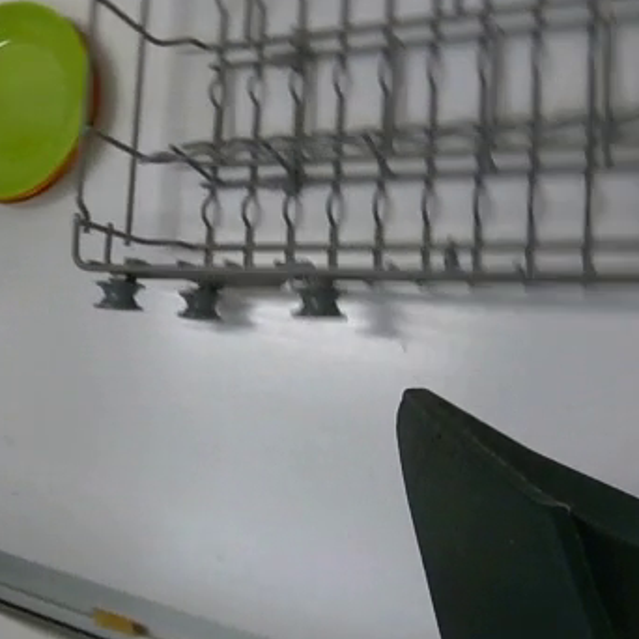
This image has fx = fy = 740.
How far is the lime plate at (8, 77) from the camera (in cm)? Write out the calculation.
Physical size ≈ 15.5 cm
Edges: (7, 2), (7, 200)
Size in pixels = 200 - 2 = 198 px
Depth = focal length * physical size / size in pixels = 740 * 15.5 / 198 = 57.9 cm
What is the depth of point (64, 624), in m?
0.53
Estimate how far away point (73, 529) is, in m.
0.53
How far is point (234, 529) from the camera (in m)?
0.48
